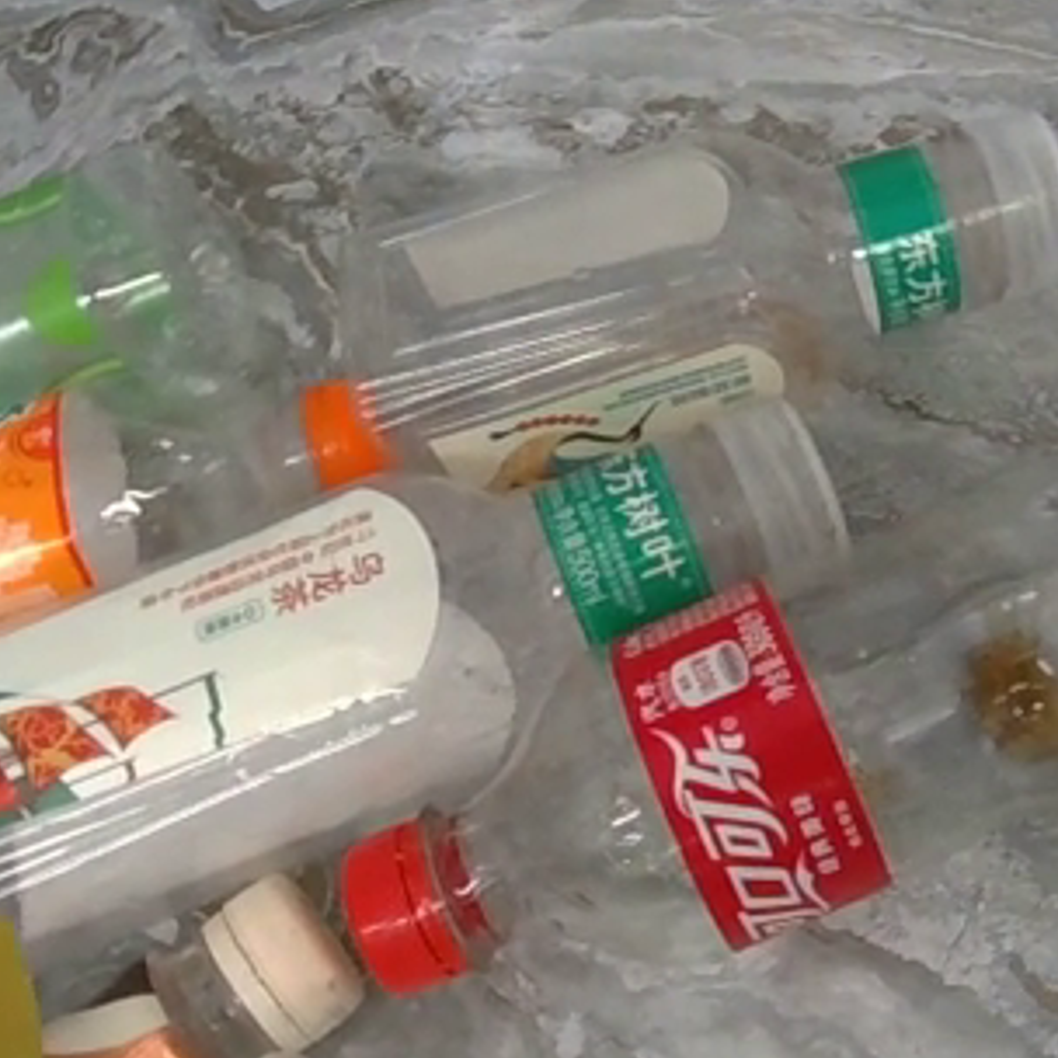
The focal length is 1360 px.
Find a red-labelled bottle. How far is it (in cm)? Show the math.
Location: (753, 756)
Endpoints: (689, 612), (824, 914)
Size in the image = √((824 − 689)² + (914 − 612)²) = 331 px
Real size ≈ 5.7 cm
Distance = focal length × real size / size in the image = 1360 × 5.7 / 331 = 23.4 cm
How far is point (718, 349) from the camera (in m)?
0.290
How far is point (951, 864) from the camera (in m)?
0.270
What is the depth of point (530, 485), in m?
0.290
